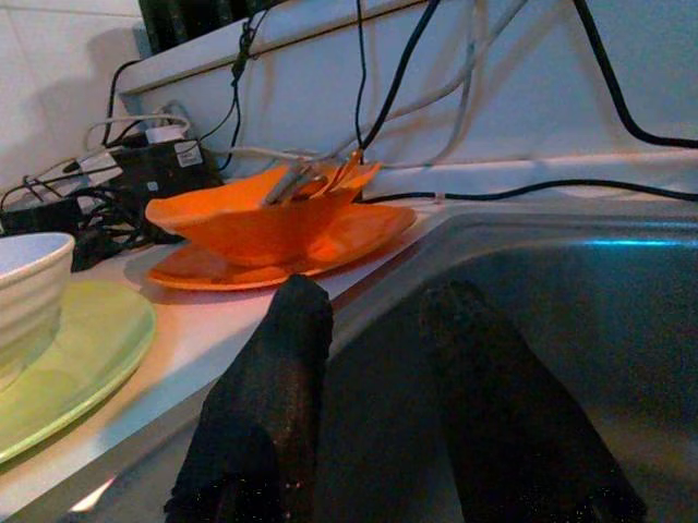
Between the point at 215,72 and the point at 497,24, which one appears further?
the point at 215,72

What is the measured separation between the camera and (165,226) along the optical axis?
11.98 inches

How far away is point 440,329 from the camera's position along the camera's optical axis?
0.090 meters

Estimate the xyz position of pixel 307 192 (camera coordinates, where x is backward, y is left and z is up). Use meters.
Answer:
(-0.276, 0.025, 0.042)

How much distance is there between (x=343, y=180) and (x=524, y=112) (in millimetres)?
202

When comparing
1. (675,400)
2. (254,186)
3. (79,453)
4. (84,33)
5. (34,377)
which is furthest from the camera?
(84,33)

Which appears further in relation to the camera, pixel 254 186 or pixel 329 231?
pixel 254 186

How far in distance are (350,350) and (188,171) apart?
48.6 cm

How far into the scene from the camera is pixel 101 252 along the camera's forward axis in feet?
1.585

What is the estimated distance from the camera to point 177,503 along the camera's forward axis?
0.057 meters

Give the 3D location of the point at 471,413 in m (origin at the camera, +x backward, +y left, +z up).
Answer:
(-0.073, -0.021, -0.026)

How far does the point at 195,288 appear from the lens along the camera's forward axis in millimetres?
308

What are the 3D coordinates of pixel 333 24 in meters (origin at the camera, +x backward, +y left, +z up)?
(-0.457, 0.014, 0.246)

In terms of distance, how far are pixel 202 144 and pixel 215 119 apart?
2.24 inches

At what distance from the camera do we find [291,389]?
65 mm

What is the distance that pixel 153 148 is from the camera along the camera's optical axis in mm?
599

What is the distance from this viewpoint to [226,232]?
304mm

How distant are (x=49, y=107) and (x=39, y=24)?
12.3 centimetres

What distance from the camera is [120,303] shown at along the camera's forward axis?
0.961 ft

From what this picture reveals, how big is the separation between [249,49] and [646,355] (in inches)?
18.81

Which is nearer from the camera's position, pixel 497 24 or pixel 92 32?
pixel 497 24

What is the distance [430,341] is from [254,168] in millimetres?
565

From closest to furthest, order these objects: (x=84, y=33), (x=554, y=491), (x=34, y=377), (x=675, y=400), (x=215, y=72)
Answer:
(x=554, y=491), (x=34, y=377), (x=675, y=400), (x=215, y=72), (x=84, y=33)
